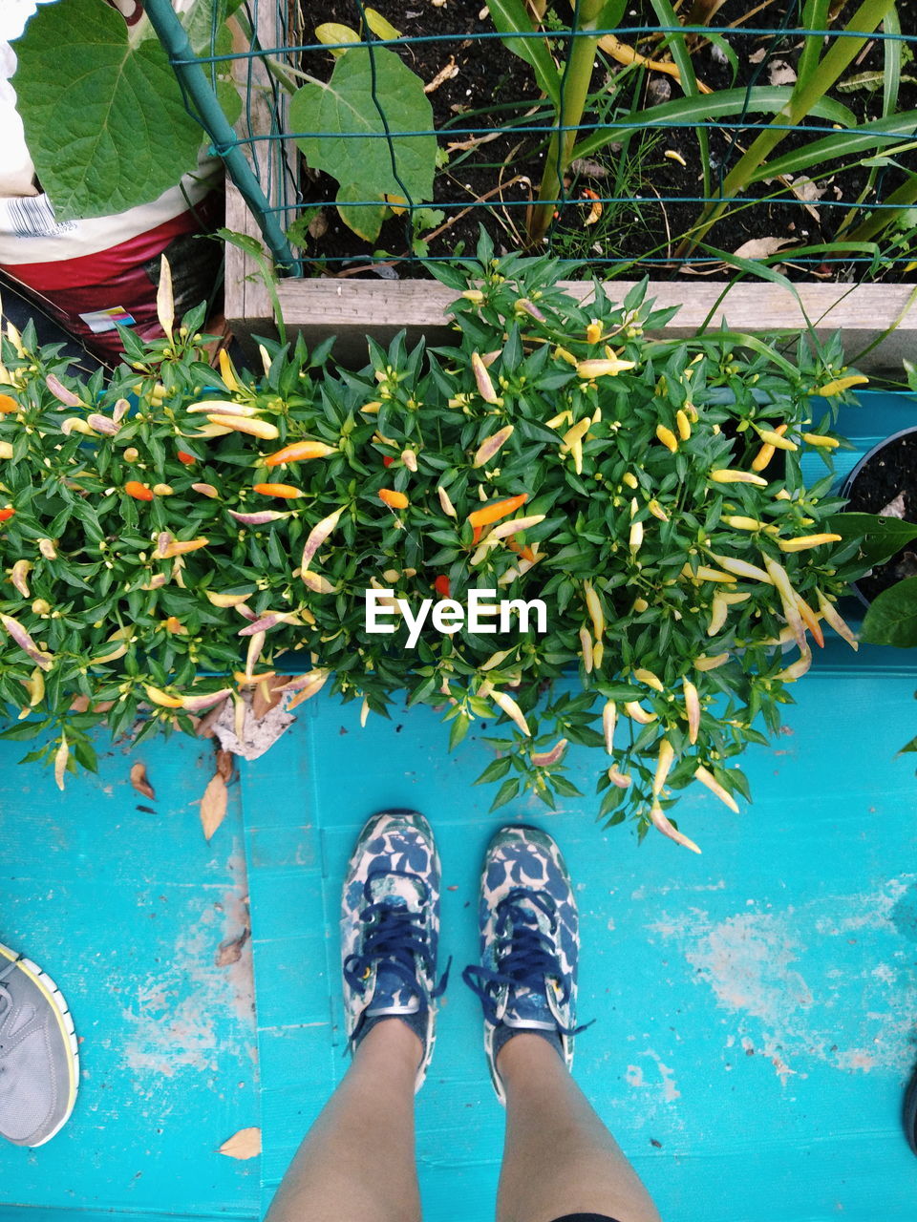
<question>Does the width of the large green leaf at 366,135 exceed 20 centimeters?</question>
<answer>no</answer>
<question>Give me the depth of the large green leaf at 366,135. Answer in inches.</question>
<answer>~37.5 inches</answer>
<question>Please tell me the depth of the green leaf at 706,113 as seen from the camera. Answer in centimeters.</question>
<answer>~104.5 centimeters</answer>
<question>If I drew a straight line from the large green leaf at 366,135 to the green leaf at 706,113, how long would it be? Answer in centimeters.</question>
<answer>~37.2 centimeters</answer>
